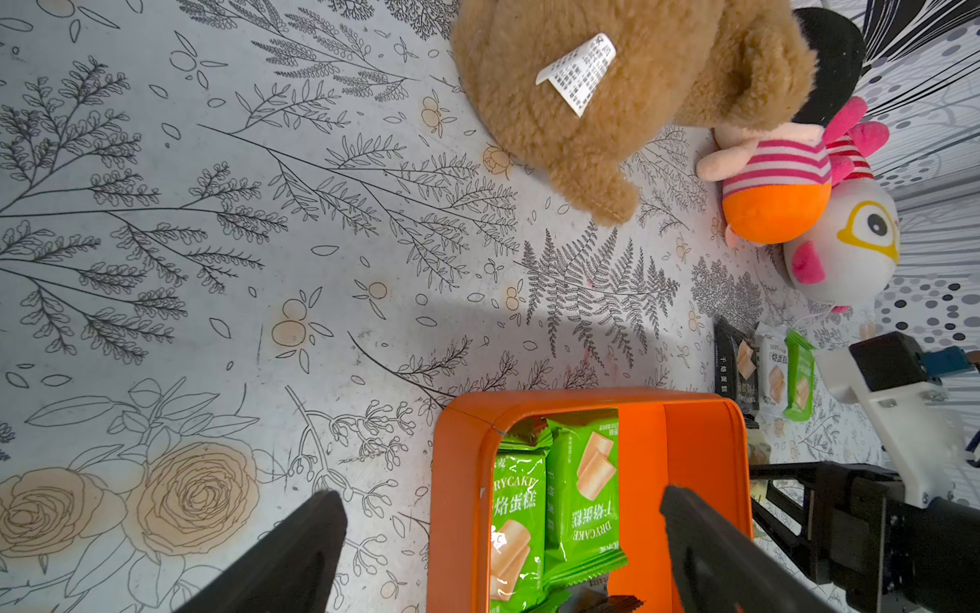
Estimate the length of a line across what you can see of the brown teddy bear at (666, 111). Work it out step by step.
Real span: about 19.0 cm
Edge pixels: (477, 111), (797, 111)
Apparent span = 797 - 477 = 320 px
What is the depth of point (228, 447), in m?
0.139
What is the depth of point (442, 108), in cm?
20.0
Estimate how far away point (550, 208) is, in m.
0.232
